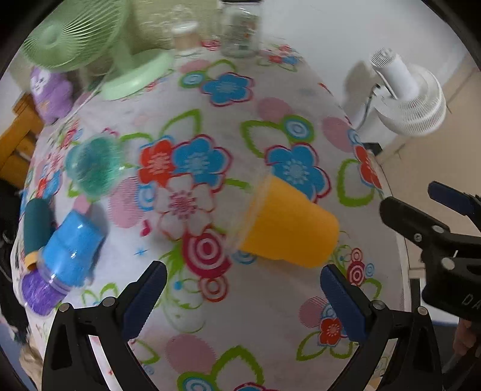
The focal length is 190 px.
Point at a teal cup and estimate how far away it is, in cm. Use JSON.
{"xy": [95, 164], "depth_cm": 17.7}
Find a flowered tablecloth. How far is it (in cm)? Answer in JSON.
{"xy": [210, 126], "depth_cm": 21.9}
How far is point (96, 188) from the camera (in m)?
0.18
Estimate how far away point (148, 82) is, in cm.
25.1
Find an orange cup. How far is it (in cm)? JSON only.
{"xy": [289, 224], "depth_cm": 12.5}
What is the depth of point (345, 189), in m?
0.20
